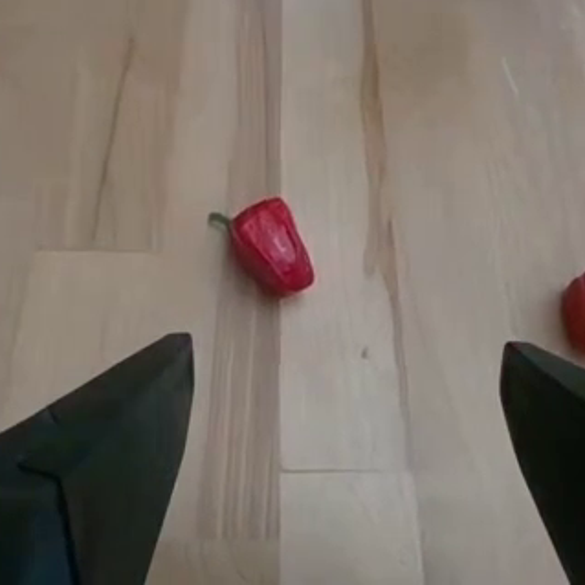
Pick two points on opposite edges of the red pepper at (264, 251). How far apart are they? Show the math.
True span ≈ 3.5 cm
Opposite edges: (247, 210), (283, 296)
Span in the image = √((283 - 247)² + (296 - 210)²) = 93 px
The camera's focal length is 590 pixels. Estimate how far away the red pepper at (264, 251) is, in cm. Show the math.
Distance = focal length · true span / span in the image = 590 · 3.5 / 93 = 22.2 cm
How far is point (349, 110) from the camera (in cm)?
27.8
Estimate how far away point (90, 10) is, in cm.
28.4
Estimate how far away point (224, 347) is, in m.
0.220
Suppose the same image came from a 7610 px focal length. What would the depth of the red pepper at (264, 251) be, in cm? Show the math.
Distance = focal length · true span / span in the image = 7610 · 3.5 / 93 = 286.4 cm
